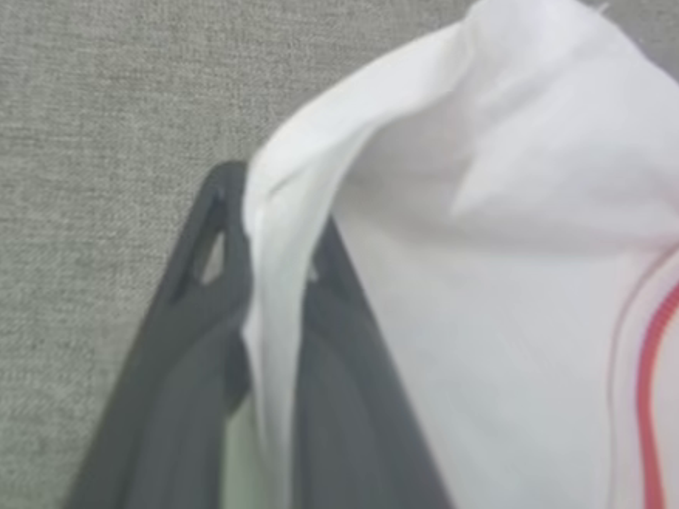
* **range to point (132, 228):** 6.2 inches.
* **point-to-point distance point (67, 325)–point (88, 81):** 2.3 inches.
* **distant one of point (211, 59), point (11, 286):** Point (211, 59).
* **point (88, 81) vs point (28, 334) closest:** Point (28, 334).
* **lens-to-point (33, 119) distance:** 6.3 inches.
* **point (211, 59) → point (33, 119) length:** 1.7 inches.
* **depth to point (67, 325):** 5.8 inches.
